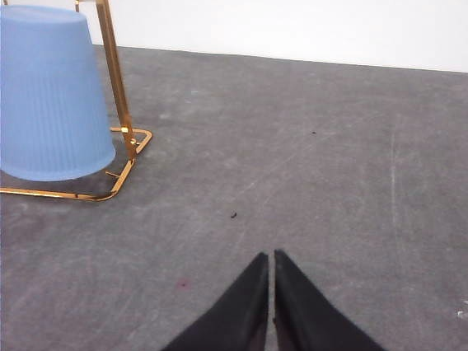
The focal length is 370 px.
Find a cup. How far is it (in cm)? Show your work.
Pixel: (52, 94)
Opposite edges: (57, 8), (57, 180)
Size in the image = 180 - 8 = 172 px
True size ≈ 12.0 cm
Depth = focal length * true size / size in the image = 370 * 12.0 / 172 = 25.8 cm
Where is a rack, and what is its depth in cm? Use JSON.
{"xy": [116, 77], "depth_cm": 30.4}
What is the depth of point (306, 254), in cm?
28.1
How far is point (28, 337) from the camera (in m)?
0.213
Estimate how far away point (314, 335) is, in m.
0.074
